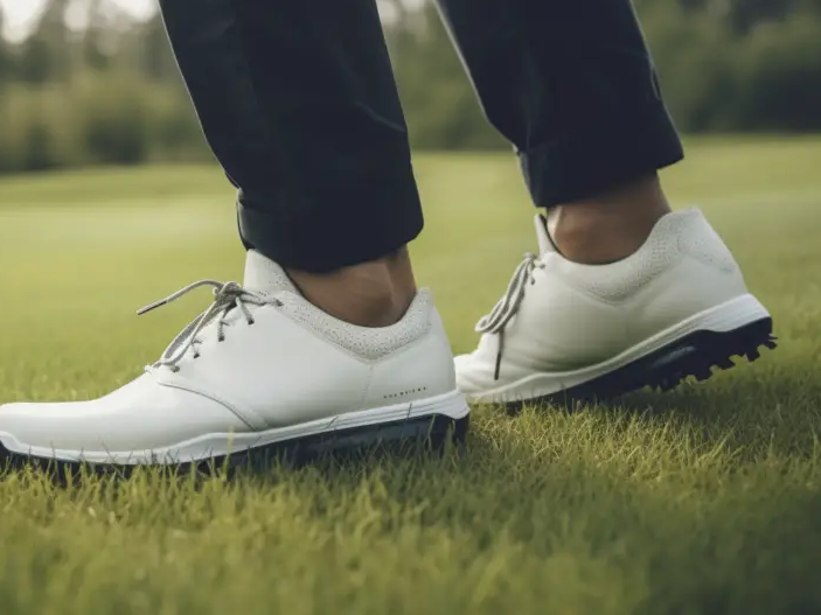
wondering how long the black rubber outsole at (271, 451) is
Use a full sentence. Along its longest axis, the black rubber outsole at (271, 451) measures 28cm.
